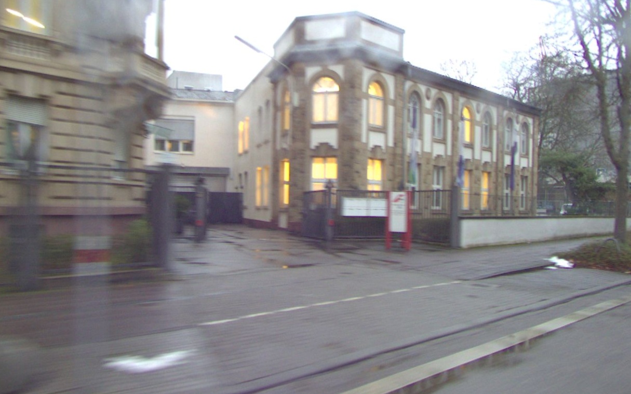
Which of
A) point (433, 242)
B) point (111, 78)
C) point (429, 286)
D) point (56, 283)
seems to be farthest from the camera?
point (433, 242)

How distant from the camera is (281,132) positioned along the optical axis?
86.0ft

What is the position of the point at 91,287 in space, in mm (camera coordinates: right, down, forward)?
(-3648, 1429, 8020)

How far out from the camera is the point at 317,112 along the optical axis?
23.6 metres

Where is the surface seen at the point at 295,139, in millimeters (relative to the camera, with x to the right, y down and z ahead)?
(-938, -2486, 23433)

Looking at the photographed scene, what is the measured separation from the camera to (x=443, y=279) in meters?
11.0

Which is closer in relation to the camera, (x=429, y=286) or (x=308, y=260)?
(x=429, y=286)

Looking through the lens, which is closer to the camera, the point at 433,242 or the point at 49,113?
the point at 49,113

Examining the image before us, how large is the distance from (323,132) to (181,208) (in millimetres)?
7171

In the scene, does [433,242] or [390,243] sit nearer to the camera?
[390,243]

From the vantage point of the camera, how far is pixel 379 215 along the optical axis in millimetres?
20189

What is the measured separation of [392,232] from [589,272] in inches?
293

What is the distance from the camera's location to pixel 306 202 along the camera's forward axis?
20877 mm

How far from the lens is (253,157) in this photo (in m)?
32.2

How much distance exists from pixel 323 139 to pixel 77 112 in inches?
466

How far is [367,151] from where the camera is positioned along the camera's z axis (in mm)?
23728

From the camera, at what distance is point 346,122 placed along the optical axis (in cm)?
2297

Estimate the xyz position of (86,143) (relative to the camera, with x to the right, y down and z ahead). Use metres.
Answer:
(-6.43, -1.45, 13.89)

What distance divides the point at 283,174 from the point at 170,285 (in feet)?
57.6

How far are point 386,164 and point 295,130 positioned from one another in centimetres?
466

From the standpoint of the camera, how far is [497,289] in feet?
33.6

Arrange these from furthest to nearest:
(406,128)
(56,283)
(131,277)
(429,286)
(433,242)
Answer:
(406,128)
(433,242)
(429,286)
(131,277)
(56,283)

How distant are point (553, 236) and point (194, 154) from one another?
79.6 ft
